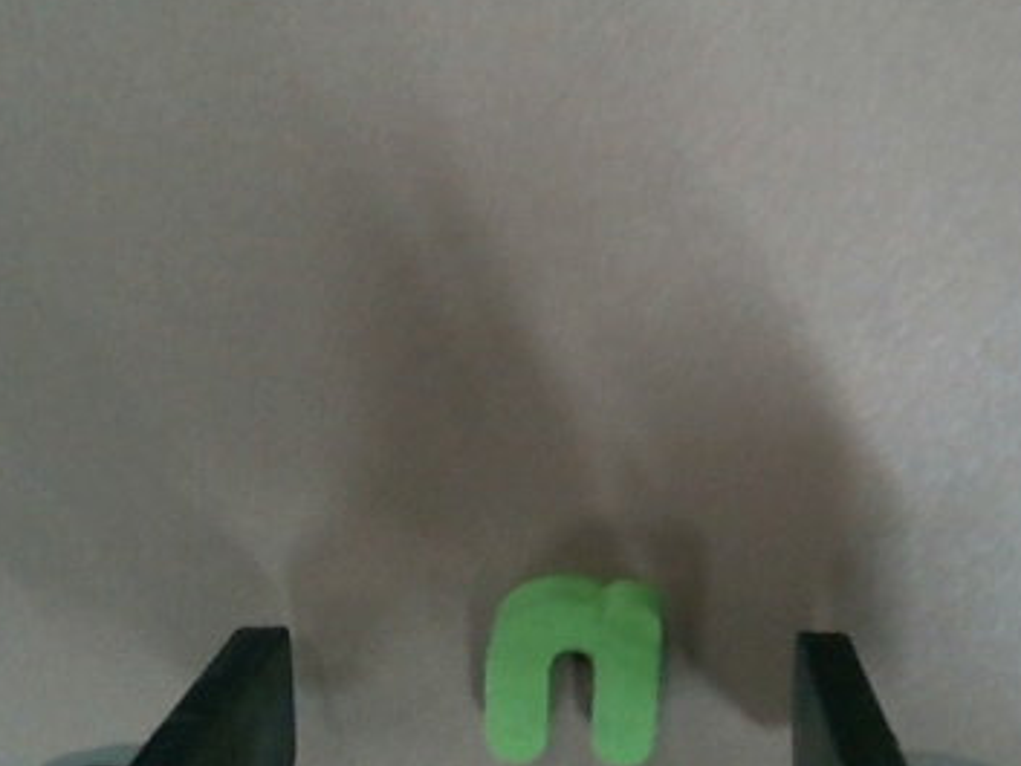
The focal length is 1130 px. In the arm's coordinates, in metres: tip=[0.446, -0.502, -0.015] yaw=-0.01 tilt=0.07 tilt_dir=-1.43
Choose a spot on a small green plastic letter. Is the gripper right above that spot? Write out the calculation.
Small green plastic letter: at (553, 617)
Spot straight below the gripper: (540, 719)
Gap right in the image ≈ 0.004 m
Gap up in the image ≈ 0.024 m
Image right, in the arm's axes = (cos(yaw), sin(yaw)) = (cos(-0.01), sin(-0.01)) = (1.000, -0.010)
Image up, in the arm's axes = (-sin(yaw), cos(yaw)) = (0.010, 1.000)
Move = gap right × image right + gap up × image up = 0.004 × (1.000, -0.010) + 0.024 × (0.010, 1.000) = (0.004, 0.024) m
New position = tip + move = (0.446, -0.502) + (0.004, 0.024) = (0.450, -0.478) m
Length of the move = √(0.004² + 0.024²) = 0.024 m
Lined up (within 0.02 m)? 0.024 ≥ 0.02, so no
